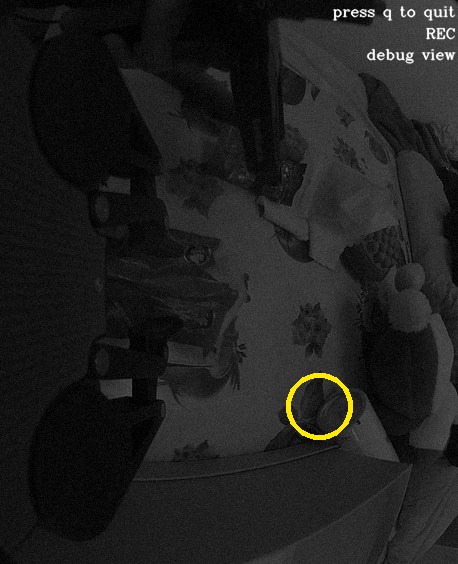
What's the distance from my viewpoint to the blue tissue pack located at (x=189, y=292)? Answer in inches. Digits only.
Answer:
5.1
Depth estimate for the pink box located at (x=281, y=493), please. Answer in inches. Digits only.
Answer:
5.3
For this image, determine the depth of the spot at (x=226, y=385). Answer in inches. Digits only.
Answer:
8.3
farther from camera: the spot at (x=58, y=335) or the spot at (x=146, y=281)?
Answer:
spot at (x=146, y=281)
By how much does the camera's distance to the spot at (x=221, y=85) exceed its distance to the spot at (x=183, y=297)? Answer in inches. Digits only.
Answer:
4.1
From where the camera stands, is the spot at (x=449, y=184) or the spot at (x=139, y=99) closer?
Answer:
spot at (x=139, y=99)
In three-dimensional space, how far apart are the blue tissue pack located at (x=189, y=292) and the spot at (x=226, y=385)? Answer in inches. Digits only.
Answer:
4.5
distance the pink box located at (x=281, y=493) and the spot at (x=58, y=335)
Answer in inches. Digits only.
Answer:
6.7
